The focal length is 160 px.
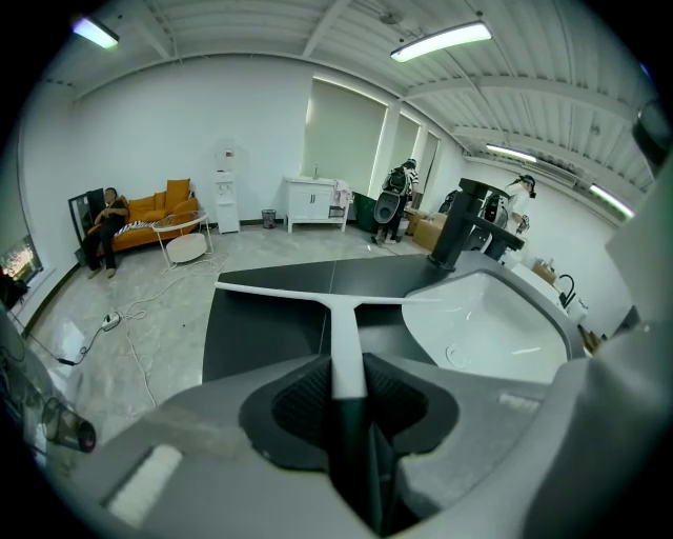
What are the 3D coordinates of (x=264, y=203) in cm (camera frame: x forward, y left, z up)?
(225.8, 120.0, 111.9)

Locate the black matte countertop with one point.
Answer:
(263,327)

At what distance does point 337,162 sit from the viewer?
7.959ft

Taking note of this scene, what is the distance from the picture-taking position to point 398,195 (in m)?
1.925

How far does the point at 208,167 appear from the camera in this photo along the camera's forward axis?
1581 millimetres

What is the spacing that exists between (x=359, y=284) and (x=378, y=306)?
1.63 inches

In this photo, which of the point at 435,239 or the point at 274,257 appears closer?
the point at 274,257

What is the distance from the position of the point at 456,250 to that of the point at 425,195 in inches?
176.69

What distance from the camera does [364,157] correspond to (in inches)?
100.92

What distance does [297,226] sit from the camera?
2.518 m

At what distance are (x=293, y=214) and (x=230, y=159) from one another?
1148 millimetres

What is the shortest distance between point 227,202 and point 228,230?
15.49 inches

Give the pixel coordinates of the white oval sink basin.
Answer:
(494, 327)

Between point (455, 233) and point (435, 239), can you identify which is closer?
point (455, 233)

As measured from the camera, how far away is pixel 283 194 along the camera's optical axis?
2.316 m

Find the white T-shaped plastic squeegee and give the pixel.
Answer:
[344,332]

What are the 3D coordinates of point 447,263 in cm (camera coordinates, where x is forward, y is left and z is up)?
(29.5, -22.5, 2.2)

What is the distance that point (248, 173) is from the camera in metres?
1.900

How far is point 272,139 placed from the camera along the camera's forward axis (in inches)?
70.01

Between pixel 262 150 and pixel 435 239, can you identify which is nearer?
pixel 262 150
